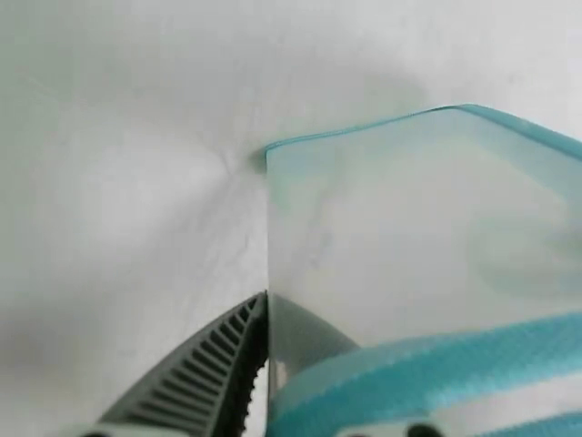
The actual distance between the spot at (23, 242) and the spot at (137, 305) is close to 8.3 cm.
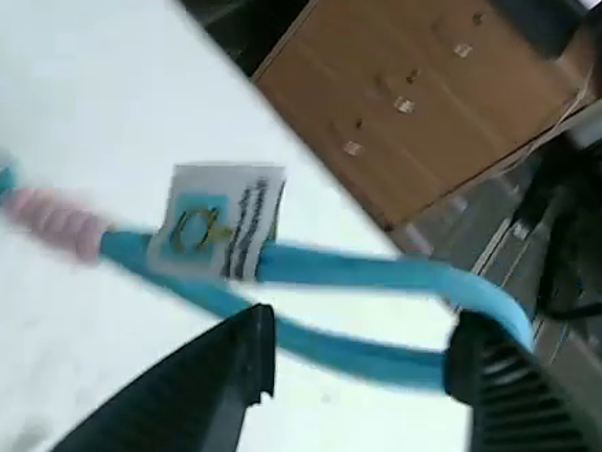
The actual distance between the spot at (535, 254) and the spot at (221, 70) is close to 177.8 cm.
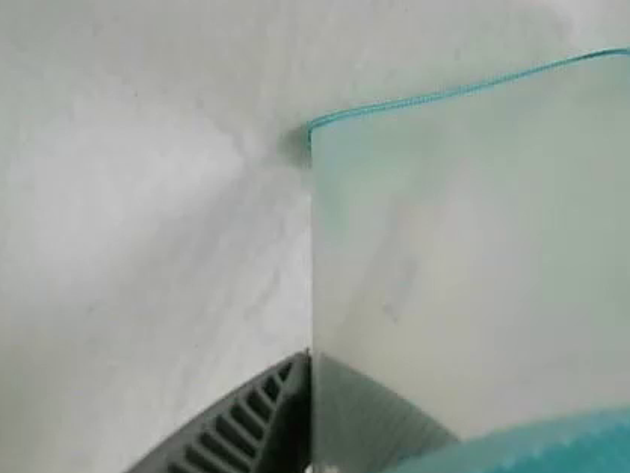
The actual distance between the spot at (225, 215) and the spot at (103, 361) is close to 7.5 cm.
